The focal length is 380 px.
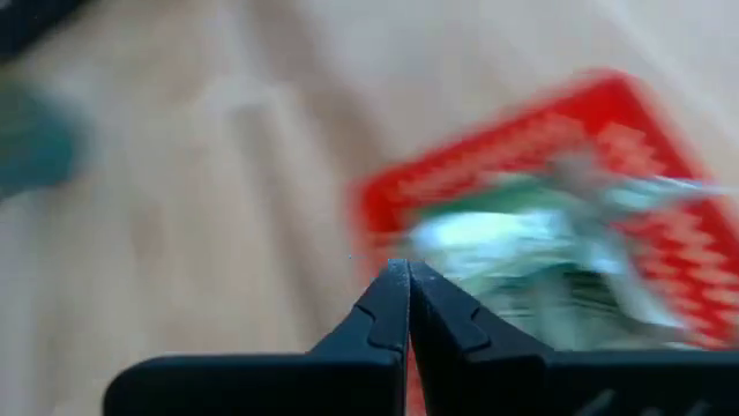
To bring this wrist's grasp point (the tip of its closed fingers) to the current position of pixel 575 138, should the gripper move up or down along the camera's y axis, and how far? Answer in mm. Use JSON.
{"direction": "up", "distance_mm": 46}

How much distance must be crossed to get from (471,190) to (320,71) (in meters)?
0.151

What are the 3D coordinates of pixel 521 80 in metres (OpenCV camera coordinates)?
(0.079, -0.070, 0.201)

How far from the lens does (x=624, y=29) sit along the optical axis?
190mm

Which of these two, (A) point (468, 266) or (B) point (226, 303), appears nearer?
(A) point (468, 266)

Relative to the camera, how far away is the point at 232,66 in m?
0.280

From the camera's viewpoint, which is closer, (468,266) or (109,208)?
(468,266)

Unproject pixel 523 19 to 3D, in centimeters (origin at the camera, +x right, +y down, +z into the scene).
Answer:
(8.4, -10.7, 21.0)

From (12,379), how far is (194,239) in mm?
181

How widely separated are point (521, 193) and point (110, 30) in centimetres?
40.7

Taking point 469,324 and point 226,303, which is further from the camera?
point 226,303

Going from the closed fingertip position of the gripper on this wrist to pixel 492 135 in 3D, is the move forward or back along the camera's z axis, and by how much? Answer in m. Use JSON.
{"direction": "forward", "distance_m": 0.042}

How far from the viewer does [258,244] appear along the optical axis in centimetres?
23.1

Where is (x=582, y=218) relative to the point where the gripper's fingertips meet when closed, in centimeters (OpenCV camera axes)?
(6.5, -1.5, 2.6)

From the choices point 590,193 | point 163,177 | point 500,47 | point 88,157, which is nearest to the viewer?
point 590,193

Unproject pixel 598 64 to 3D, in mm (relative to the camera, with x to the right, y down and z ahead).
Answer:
(114, -74, 189)

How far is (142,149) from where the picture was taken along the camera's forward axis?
0.291m

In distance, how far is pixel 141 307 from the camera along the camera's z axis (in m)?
0.249

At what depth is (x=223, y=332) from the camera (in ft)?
0.732

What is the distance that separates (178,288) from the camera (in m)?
0.243

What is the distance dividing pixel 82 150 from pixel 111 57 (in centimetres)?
9.4

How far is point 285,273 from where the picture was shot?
0.219 m

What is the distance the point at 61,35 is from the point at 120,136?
0.183m

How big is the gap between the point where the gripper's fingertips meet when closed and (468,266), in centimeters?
3.9

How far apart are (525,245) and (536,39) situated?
0.131 m

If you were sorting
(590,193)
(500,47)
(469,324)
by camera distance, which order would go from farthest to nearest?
(500,47)
(590,193)
(469,324)

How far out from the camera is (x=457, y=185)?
15.3 cm
